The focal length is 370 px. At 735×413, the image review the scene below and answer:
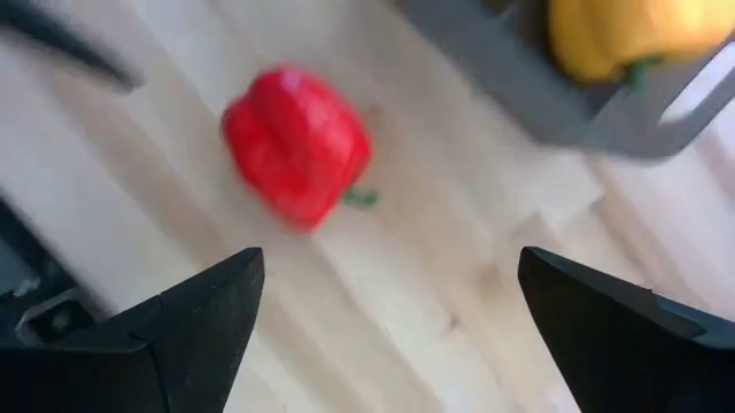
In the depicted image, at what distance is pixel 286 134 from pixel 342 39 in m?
0.097

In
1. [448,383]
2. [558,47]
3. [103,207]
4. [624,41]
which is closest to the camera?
[624,41]

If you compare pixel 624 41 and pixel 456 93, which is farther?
pixel 456 93

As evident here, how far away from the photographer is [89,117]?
0.240m

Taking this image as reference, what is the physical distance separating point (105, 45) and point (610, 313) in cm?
29.6

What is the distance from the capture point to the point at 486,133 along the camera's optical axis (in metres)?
0.249

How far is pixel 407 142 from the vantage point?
0.813 feet

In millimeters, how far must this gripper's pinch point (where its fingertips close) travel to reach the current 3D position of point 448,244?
154

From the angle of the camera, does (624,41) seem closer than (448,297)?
Yes

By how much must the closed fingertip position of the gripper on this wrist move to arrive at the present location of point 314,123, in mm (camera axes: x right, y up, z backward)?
(-35, 58, -68)

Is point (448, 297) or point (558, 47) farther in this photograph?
point (448, 297)

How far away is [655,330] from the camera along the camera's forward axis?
0.063 metres

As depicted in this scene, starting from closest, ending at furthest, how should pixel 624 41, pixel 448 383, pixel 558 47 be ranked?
pixel 624 41 → pixel 558 47 → pixel 448 383

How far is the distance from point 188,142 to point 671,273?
0.347 metres

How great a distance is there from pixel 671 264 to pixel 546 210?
0.335 feet

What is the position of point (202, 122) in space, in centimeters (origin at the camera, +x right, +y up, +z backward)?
(-10.6, 5.5, -24.2)

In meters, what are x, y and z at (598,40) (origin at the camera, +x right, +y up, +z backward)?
(0.122, 0.086, -0.193)

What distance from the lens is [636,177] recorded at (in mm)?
256

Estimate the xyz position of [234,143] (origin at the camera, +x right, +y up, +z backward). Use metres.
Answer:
(-0.067, 0.032, -0.190)

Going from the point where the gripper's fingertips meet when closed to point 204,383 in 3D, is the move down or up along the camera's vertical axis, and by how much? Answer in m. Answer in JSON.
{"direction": "down", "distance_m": 0.018}

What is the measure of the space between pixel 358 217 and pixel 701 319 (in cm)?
19.8

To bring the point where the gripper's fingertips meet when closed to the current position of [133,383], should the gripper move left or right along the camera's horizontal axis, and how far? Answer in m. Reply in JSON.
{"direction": "left", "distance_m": 0.046}

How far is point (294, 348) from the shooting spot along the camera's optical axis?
261 mm

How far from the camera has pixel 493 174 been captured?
9.93 inches

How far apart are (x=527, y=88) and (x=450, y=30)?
6.4 cm

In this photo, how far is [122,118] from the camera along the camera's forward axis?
0.788 ft

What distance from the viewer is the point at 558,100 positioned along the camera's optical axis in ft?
0.813
